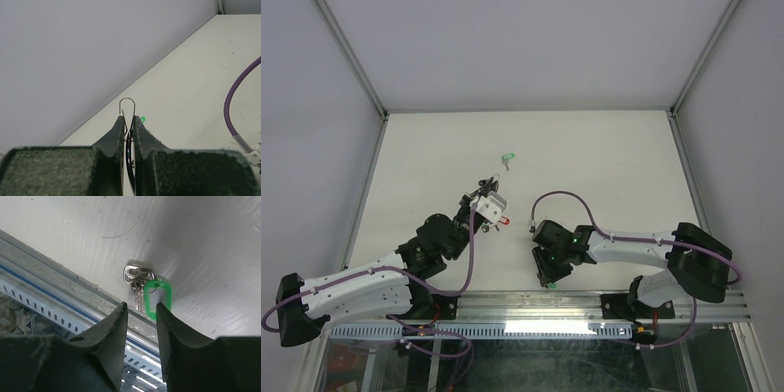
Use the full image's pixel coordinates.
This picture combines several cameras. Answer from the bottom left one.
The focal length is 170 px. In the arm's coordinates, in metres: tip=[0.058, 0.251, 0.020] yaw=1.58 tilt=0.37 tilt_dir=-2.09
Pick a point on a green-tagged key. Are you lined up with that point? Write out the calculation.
Green-tagged key: pixel (161, 295)
Going straight down, the gripper lands at: (144, 301)
Gap right in the picture: about 0.014 m
Gap up in the picture: about 0.012 m
Picture right, in the arm's axes = (cos(yaw), sin(yaw)) = (cos(1.58), sin(1.58)) = (-0.009, 1.000)
Picture up, in the arm's axes = (-sin(yaw), cos(yaw)) = (-1.000, -0.009)
Move = gap right * picture right + gap up * picture up = 0.014 * (-0.009, 1.000) + 0.012 * (-1.000, -0.009) = (-0.012, 0.014) m
Target = tip + move = (0.058, 0.251) + (-0.012, 0.014) = (0.046, 0.265) m
Distance to move = sqrt((-0.012)^2 + 0.014^2) = 0.018 m
Lined up (within 0.02 m)? 0.018 < 0.02, so yes
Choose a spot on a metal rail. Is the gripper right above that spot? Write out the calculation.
Metal rail: pixel (53, 273)
Going straight down, the gripper lands at: (144, 301)
Gap right in the picture: about -0.099 m
Gap up in the picture: about 0.004 m
Picture right, in the arm's axes = (cos(yaw), sin(yaw)) = (cos(1.58), sin(1.58)) = (-0.009, 1.000)
Picture up, in the arm's axes = (-sin(yaw), cos(yaw)) = (-1.000, -0.009)
Move = gap right * picture right + gap up * picture up = -0.099 * (-0.009, 1.000) + 0.004 * (-1.000, -0.009) = (-0.003, -0.099) m
Target = tip + move = (0.058, 0.251) + (-0.003, -0.099) = (0.055, 0.152) m
Distance to move = sqrt((-0.003)^2 + (-0.099)^2) = 0.099 m
Lined up (within 0.02 m)? 0.099 >= 0.02, so no
